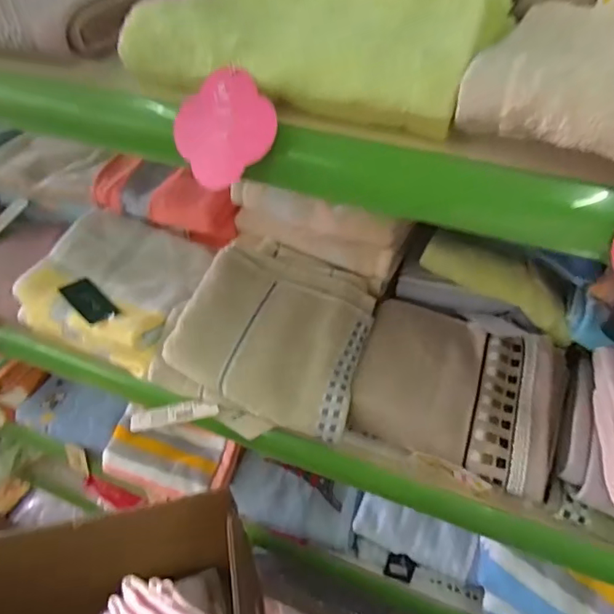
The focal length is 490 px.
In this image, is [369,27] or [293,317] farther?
[293,317]

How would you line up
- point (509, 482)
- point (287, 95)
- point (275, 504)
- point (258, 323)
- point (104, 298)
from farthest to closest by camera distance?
point (275, 504) > point (104, 298) > point (258, 323) > point (509, 482) > point (287, 95)

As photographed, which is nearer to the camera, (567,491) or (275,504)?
(567,491)

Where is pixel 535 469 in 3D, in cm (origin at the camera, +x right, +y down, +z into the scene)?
(18.8, 13.4, 40.5)

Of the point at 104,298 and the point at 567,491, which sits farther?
the point at 104,298

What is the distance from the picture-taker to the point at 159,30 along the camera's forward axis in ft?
0.852

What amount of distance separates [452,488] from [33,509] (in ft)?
4.307

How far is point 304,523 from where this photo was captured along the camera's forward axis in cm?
69.6

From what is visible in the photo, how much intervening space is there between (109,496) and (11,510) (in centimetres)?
49.8

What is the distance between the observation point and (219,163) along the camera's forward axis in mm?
251

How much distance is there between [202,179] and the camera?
0.850 feet

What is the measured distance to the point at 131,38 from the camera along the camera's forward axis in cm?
26.8

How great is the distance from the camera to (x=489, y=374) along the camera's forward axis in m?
0.466

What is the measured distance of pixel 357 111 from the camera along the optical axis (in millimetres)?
236

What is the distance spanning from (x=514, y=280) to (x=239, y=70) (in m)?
0.369

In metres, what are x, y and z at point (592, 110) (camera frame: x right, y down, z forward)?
(0.110, -0.076, 0.190)

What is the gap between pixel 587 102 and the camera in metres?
0.190

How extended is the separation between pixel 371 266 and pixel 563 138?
339 millimetres

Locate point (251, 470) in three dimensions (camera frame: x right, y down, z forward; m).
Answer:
(-0.083, 0.243, 0.733)

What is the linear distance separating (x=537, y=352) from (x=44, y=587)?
3.228ft

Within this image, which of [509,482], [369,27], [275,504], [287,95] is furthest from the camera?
[275,504]

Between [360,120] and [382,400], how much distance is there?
0.279 meters

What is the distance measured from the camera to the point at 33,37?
29.1 cm
